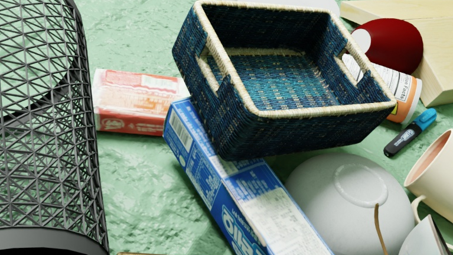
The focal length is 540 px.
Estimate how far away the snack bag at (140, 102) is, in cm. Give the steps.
Opposite edges: (92, 84), (189, 95)
Real size across the line of sight ≈ 10.9 cm
Size in the image = √((189 − 92)² + (95 − 84)²) = 98 px
Distance = focal length × real size ÷ size in the image = 540 × 10.9 ÷ 98 = 60.1 cm
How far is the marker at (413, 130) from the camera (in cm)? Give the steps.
Opposite edges: (384, 154), (435, 110)
Real size across the line of sight ≈ 8.6 cm
Size in the image = √((435 − 384)² + (154 − 110)²) = 67 px
Distance = focal length × real size ÷ size in the image = 540 × 8.6 ÷ 67 = 69.3 cm
